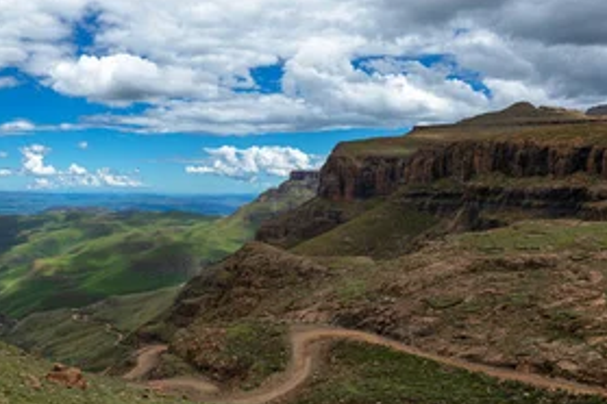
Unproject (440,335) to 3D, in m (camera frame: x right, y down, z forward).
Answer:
(14.11, 14.99, 66.15)

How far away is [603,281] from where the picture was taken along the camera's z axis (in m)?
69.9

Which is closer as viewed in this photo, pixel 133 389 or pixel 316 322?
pixel 133 389

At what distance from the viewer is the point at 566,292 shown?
6802 centimetres

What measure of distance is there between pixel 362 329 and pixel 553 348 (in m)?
22.4

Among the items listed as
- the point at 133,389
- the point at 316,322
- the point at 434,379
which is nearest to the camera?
the point at 133,389

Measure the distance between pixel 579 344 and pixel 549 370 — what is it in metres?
4.23

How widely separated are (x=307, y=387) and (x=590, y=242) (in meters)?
49.1

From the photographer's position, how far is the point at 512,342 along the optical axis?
60568 mm

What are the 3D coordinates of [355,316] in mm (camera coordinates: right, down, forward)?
(6085, 15204, 76361)

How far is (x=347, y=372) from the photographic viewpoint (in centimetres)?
5997

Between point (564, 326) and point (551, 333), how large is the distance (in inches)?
54.4

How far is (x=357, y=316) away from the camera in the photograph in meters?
76.2

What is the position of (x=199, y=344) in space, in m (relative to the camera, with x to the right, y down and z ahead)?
(-13.72, 18.76, 71.51)

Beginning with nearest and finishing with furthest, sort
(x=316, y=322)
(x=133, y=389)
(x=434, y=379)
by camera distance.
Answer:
(x=133, y=389), (x=434, y=379), (x=316, y=322)

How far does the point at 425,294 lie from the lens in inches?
2983

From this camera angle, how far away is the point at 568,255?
264ft

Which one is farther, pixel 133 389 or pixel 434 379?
pixel 434 379

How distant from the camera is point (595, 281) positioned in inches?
2759

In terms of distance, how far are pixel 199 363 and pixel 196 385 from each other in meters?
6.49

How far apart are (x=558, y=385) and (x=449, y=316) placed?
17.6 meters

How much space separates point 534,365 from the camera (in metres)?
56.3
